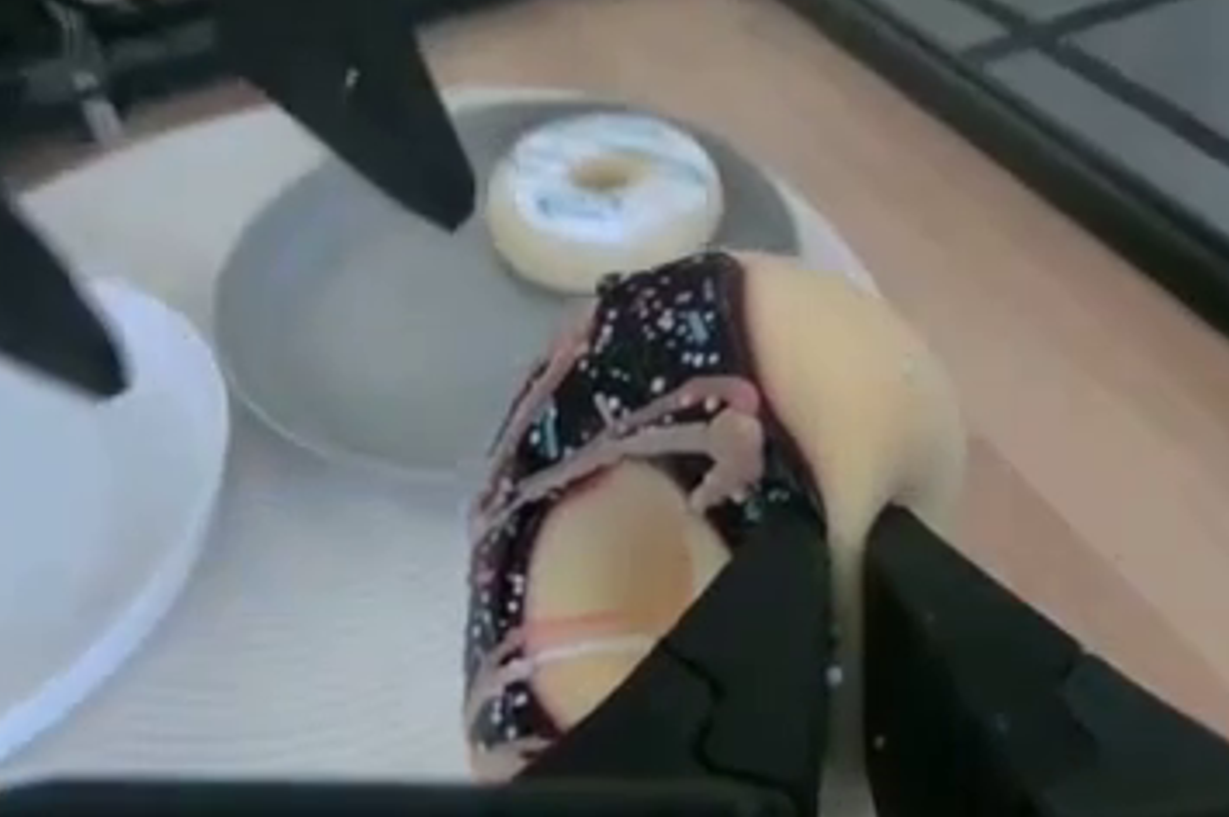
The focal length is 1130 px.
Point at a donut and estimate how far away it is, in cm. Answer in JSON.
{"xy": [607, 192], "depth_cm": 38.9}
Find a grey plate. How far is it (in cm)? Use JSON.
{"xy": [382, 327], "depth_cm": 37.9}
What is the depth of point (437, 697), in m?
0.291
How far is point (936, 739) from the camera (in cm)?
7.4
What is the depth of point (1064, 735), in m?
0.064
